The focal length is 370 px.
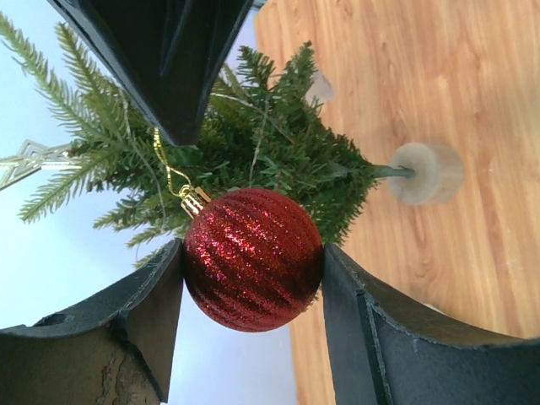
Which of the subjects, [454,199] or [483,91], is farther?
[454,199]

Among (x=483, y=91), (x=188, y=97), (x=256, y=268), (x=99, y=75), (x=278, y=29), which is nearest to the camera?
(x=256, y=268)

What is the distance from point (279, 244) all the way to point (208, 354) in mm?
607

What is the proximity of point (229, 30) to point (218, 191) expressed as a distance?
0.133m

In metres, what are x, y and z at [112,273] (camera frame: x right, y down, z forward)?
(-0.267, 0.121, 0.605)

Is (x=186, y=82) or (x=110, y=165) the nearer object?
(x=186, y=82)

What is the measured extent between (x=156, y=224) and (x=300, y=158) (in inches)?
4.81

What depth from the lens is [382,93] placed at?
21.03 inches

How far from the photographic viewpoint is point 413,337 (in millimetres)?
63

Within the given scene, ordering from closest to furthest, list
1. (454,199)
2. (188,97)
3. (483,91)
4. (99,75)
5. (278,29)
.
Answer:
(188,97), (99,75), (483,91), (454,199), (278,29)

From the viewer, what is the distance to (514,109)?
1.273ft

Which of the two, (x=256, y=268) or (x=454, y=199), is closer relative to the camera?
(x=256, y=268)

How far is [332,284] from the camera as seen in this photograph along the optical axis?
0.404 ft

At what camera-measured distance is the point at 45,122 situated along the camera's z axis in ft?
1.934

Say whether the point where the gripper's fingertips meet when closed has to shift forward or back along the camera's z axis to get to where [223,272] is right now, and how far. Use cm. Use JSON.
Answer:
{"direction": "back", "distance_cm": 2.3}

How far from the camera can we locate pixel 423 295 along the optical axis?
48.5cm

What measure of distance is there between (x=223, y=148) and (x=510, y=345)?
0.810 ft

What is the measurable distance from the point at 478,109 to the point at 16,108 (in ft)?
2.185

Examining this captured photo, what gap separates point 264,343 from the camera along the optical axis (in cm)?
72.3

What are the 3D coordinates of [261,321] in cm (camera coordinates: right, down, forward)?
(-0.3, 4.3, 13.0)

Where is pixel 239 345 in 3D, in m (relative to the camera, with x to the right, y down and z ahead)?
(-0.060, 0.275, 0.696)

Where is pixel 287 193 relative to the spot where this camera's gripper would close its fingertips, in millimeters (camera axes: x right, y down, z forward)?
(19, -25, 117)

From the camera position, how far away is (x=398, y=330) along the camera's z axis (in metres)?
0.069

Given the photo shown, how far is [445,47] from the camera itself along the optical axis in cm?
45.2

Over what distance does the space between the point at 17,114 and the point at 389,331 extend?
2.230ft

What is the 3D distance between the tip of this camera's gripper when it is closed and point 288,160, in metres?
0.127

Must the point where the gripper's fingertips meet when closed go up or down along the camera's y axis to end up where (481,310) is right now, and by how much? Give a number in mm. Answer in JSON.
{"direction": "down", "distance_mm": 105}
